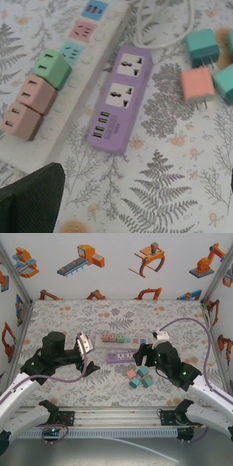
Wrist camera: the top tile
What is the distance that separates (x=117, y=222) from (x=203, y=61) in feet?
0.851

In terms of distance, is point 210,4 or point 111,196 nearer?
point 111,196

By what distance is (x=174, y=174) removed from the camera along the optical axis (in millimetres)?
363

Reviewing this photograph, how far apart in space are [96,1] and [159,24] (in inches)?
4.28

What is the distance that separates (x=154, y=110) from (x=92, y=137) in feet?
0.328

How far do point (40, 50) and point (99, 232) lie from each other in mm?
315

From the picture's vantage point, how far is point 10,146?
1.314ft

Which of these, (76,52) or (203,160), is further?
(76,52)

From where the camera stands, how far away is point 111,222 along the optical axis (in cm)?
36.0

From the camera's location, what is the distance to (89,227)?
1.197ft

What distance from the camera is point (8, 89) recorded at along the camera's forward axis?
1.559 feet

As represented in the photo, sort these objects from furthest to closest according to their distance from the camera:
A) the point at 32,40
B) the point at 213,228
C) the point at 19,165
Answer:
the point at 32,40
the point at 19,165
the point at 213,228

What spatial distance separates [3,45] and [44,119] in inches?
7.65

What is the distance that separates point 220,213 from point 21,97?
299mm

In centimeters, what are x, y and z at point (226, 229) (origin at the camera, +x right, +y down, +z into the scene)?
(13.9, 14.4, 32.3)

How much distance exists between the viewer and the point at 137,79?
1.286 ft

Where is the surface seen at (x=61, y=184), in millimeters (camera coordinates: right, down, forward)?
(-29, 37, 148)

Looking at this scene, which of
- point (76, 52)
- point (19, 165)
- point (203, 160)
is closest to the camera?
point (203, 160)

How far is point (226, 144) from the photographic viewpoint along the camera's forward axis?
1.181 feet

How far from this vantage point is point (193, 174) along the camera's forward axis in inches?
14.04

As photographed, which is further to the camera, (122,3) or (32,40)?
(32,40)

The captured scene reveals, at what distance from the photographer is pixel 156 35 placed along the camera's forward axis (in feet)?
1.461

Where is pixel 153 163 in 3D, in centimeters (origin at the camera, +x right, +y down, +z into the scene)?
(5.2, 6.5, 37.5)
